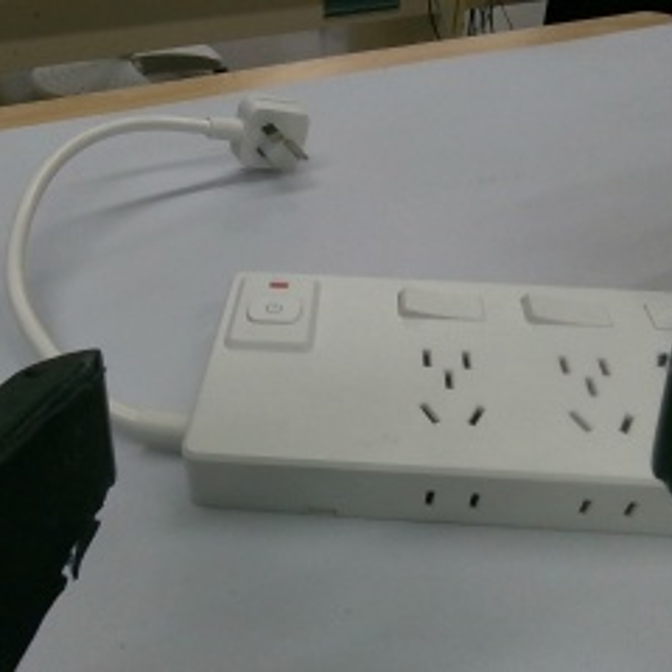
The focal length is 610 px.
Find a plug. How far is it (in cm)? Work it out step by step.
Position in the image: (275, 119)
Opposite edges: (267, 165), (274, 99)
Size in pixels = sqrt((274 - 267)^2 + (165 - 99)^2) = 66 px
Physical size ≈ 3.4 cm
Depth = focal length * physical size / size in pixels = 610 * 3.4 / 66 = 31.4 cm
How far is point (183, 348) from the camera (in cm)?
23.3
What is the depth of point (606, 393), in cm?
18.5
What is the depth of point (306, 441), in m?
0.172
